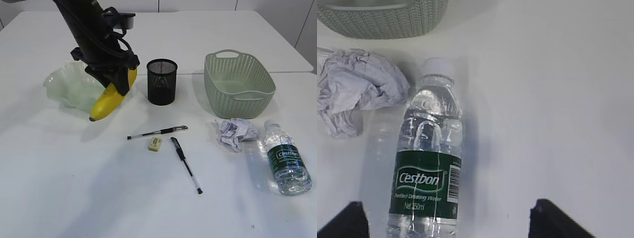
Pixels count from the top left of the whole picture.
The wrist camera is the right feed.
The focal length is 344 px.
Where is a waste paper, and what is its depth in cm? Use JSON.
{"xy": [358, 88], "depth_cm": 31.7}
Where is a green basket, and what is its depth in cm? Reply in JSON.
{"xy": [372, 11], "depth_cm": 30.5}
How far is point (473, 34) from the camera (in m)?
0.378
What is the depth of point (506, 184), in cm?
33.9
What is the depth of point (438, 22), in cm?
36.3
